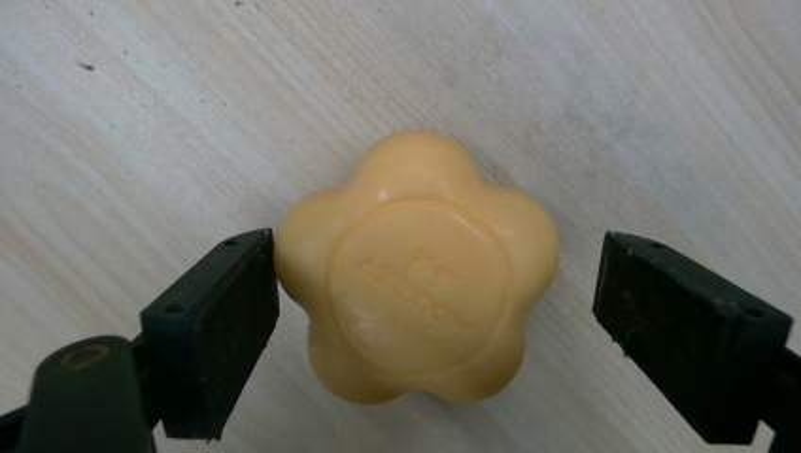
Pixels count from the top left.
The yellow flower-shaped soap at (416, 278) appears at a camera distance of 0.07 m.
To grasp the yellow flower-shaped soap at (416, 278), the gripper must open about 0.05 m.
